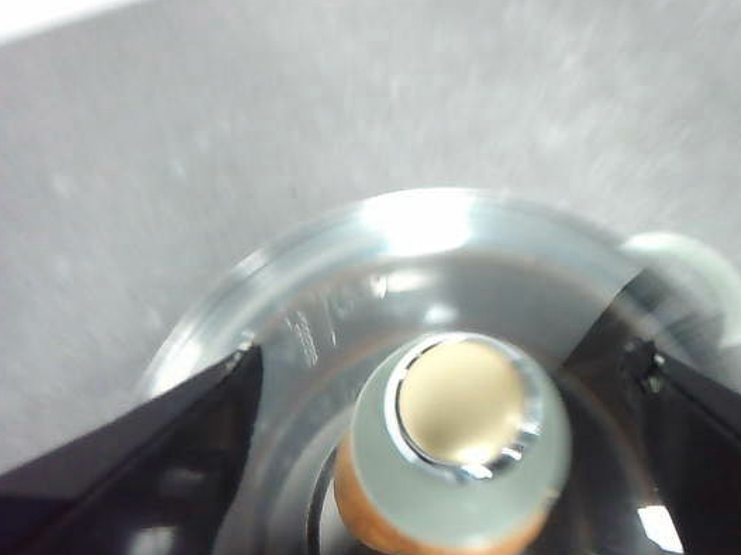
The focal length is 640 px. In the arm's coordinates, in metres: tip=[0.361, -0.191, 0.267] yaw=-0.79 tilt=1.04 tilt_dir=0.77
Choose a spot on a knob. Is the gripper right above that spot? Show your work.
Knob: pixel (464, 409)
Where the gripper would land: (443, 473)
Error right in the picture ≈ 0.006 m
Error up in the picture ≈ 0.016 m
Picture right, in the arm's axes = (cos(yaw), sin(yaw)) = (cos(-0.79), sin(-0.79)) = (0.704, -0.710)
Picture up, in the arm's axes = (-sin(yaw), cos(yaw)) = (0.710, 0.704)
Move = error right × picture right + error up × picture up = 0.006 × (0.704, -0.710) + 0.016 × (0.710, 0.704) = (0.016, 0.007) m
New position = tip + move = (0.361, -0.191) + (0.016, 0.007) = (0.377, -0.184) m
Length of the move = √(0.016² + 0.007²) = 0.017 m
Lined up (within 0.02 m)? 0.017 < 0.02, so yes
